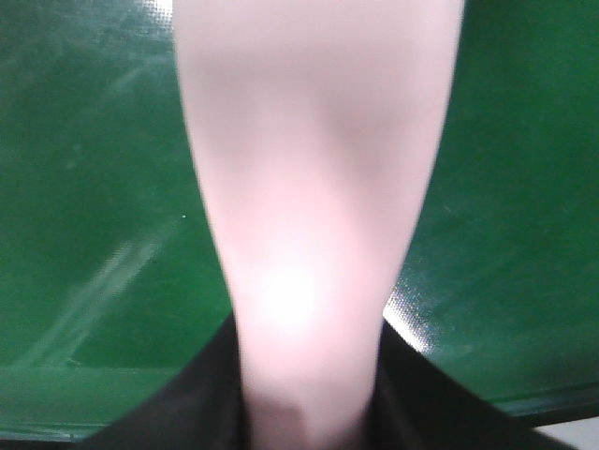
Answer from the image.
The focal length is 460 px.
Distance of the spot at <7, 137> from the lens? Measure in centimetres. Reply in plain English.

16.4 cm from the camera.

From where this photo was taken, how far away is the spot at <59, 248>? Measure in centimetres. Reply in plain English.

18.2 cm.

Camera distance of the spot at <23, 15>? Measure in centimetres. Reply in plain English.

It's 14.4 cm away.

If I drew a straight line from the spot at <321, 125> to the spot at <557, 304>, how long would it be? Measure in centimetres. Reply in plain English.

Around 15.1 cm, point to point.

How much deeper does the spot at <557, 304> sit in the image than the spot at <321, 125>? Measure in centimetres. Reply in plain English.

10.7 cm more distance.

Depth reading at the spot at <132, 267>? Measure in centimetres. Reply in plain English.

18.4 cm.

